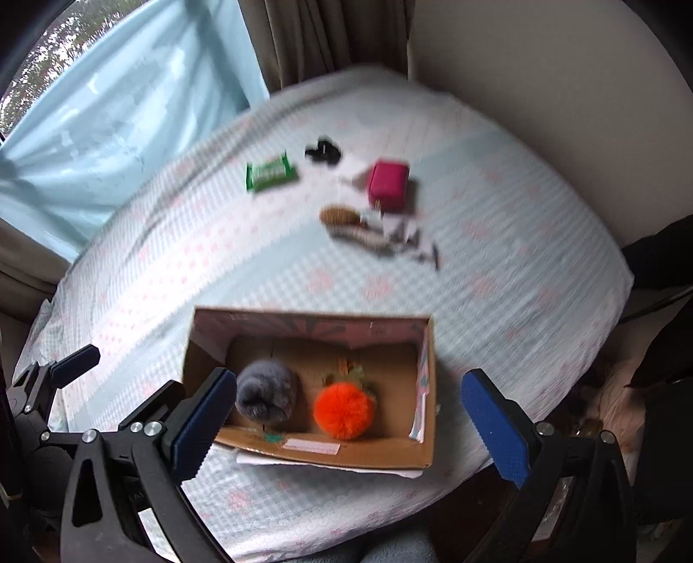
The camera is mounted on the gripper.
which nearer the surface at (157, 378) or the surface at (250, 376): the surface at (250, 376)
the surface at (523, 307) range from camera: 354 mm
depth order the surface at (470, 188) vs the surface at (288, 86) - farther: the surface at (288, 86)
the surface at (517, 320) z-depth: 348 mm
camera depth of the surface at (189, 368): 303 mm
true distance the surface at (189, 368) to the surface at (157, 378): 189 mm
